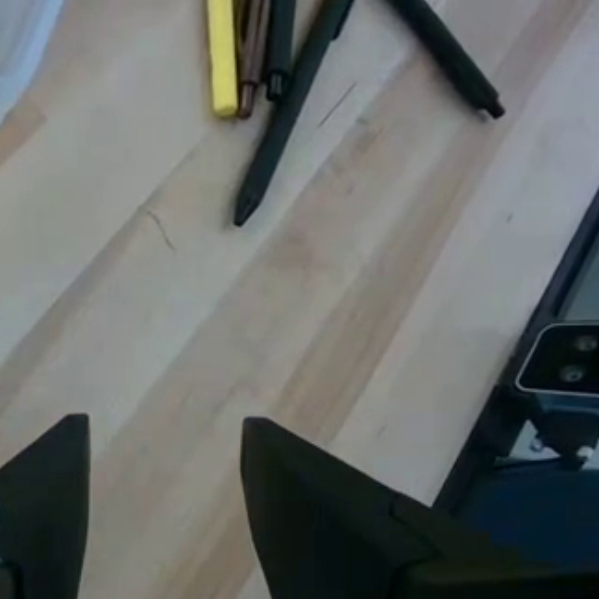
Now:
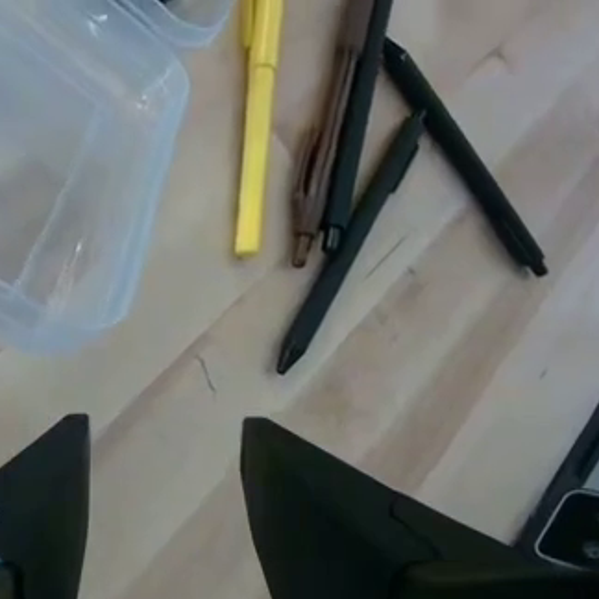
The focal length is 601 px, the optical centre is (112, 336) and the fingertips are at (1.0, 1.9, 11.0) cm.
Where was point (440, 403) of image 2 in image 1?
[407, 252]
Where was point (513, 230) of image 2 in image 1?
[464, 70]
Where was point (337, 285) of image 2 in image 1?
[287, 134]
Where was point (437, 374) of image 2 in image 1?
[400, 222]
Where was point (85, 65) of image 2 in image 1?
out of view
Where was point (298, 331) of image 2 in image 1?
[251, 183]
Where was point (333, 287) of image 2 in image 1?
[283, 137]
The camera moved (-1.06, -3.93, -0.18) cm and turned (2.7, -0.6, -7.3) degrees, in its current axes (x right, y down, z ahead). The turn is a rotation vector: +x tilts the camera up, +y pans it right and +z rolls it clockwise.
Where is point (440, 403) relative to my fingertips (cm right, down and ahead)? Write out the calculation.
Match in image 1: (407, 252)
Lens distortion: small
With the camera's turn undone = (407, 252) rotated by (-2.7, 0.6, 7.3) degrees = (420, 319)
Shift in y = 319 - 403 = -84 px
Pixels from centre = 319 - 336 = -17 px
Depth = (focal length * move down - pixels from centre * move ahead) / shift = (601 * (-3.93) - (-17) * (-0.18)) / (-84) = (-2361.93 - 3.06) / (-84) = -2364.99 / (-84) = 28.2 cm
Right of the camera ≈ 15.6 cm
Down from the camera ≈ 3.2 cm
From the fingertips = (right, down, depth) - fingertips = (15.6, 3.2, 28.2) - (1.0, 1.9, 11.0) = (14.6, 1.3, 17.2) cm
Between the fingers? no
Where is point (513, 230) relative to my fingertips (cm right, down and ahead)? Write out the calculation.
Match in image 1: (464, 70)
Lens distortion: small
With the camera's turn undone = (464, 70) rotated by (-2.7, 0.6, 7.3) degrees = (495, 148)
Shift in y = 148 - 230 = -82 px
Pixels from centre = 148 - 336 = -188 px
Depth = (focal length * move down - pixels from centre * move ahead) / shift = (601 * (-3.93) - (-188) * (-0.18)) / (-82) = (-2361.93 - 33.84) / (-82) = -2395.77 / (-82) = 29.2 cm
Right of the camera ≈ 19.8 cm
Down from the camera ≈ -5.2 cm
From the fingertips = (right, down, depth) - fingertips = (19.8, -5.2, 29.2) - (1.0, 1.9, 11.0) = (18.8, -7.1, 18.2) cm
Between the fingers? no
